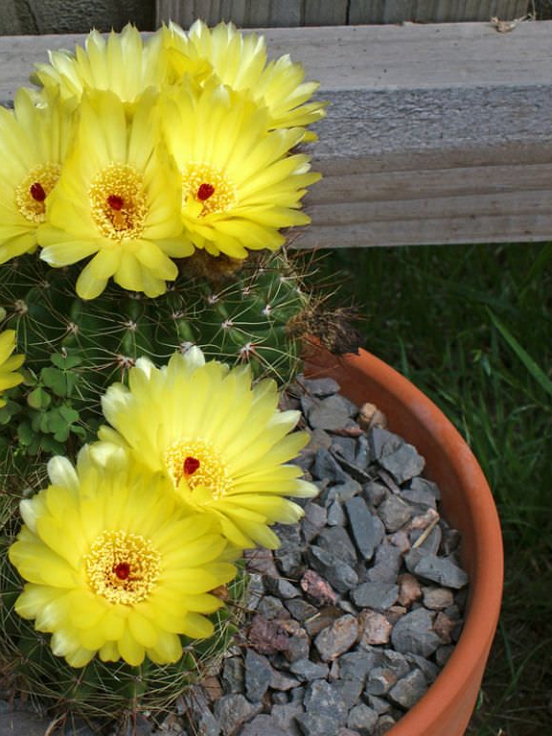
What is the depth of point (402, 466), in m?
0.563
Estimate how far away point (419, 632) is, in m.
0.502
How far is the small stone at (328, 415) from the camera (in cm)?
58.8
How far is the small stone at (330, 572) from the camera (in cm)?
52.8
